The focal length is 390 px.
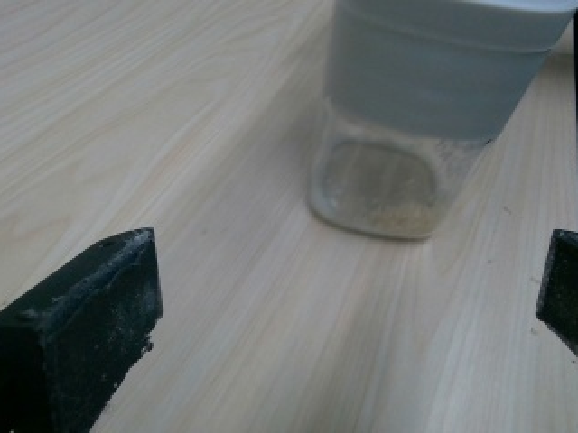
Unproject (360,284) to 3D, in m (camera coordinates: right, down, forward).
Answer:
(0.033, 0.031, 0.178)

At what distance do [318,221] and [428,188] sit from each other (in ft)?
0.18

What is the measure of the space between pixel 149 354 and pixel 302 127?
0.15m

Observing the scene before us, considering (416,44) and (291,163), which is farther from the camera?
(291,163)

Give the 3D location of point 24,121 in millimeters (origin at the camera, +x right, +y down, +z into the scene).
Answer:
(-147, -53, 227)

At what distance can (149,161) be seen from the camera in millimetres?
215

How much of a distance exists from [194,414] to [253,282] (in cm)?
5.6

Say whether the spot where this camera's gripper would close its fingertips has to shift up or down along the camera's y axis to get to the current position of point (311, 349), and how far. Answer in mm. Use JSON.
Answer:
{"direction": "down", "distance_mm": 46}

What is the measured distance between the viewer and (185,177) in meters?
0.21

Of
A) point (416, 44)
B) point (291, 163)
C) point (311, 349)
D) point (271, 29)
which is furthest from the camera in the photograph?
point (271, 29)

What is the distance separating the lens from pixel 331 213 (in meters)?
0.19

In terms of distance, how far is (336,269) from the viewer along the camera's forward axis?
18.1 cm

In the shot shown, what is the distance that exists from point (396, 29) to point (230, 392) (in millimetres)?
136

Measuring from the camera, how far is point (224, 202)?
0.660 feet

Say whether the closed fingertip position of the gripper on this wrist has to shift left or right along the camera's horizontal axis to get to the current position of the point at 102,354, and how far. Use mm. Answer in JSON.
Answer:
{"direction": "left", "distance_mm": 50}

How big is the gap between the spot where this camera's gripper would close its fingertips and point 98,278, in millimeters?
65

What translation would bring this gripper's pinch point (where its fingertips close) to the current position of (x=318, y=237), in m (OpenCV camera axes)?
(-0.002, 0.003, 0.079)

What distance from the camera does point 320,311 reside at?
6.62 inches

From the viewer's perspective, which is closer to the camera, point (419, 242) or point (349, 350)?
point (349, 350)

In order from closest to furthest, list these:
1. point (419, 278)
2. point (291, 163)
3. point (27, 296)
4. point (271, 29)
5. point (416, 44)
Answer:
point (27, 296), point (416, 44), point (419, 278), point (291, 163), point (271, 29)

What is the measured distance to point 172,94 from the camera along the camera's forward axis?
253 mm

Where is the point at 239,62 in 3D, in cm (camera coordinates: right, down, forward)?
(-3.5, -11.0, 28.2)

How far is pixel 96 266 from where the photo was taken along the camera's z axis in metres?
0.07

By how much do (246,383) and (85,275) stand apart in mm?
95

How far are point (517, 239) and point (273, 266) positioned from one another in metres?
0.13

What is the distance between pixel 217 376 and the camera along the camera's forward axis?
150 millimetres

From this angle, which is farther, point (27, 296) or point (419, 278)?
point (419, 278)
